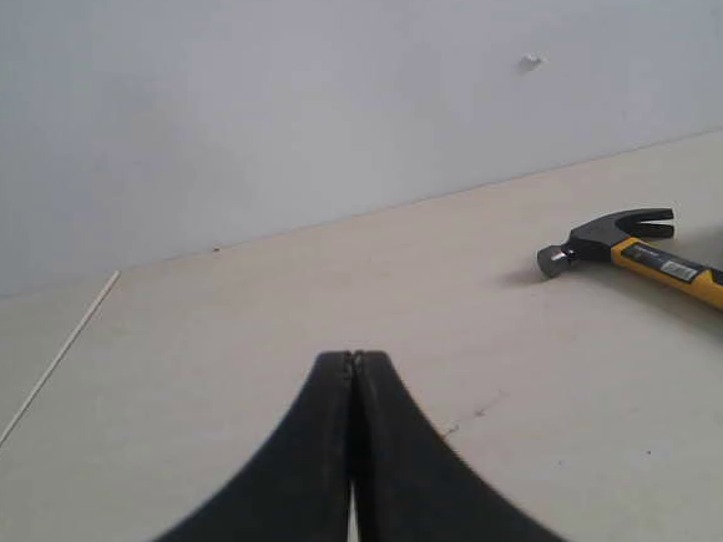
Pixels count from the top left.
[request] farther from camera: pixel (691, 380) or pixel (358, 481)?
[A] pixel (691, 380)
[B] pixel (358, 481)
[reply] A
[request] Depth reading at pixel (44, 163)?
[A] 314 millimeters
[B] 462 millimeters
[C] 213 millimeters
[D] 681 millimeters
[reply] D
[request] does pixel (36, 152) exceed 500 millimeters in distance from the camera
[A] No
[B] Yes
[reply] B
[request] Estimate the camera's range to pixel (465, 132).
[A] 314 millimeters
[B] 1419 millimeters
[C] 667 millimeters
[reply] C
